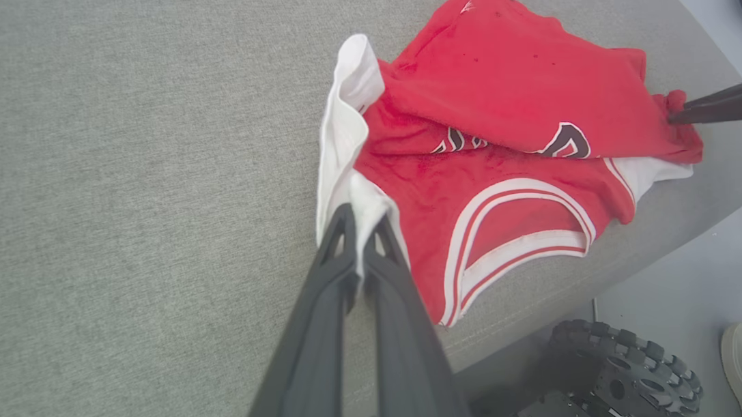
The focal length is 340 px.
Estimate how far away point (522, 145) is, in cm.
25.7
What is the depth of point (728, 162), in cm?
37.6
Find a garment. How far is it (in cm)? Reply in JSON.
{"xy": [515, 142], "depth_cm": 25.5}
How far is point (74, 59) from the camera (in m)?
0.228
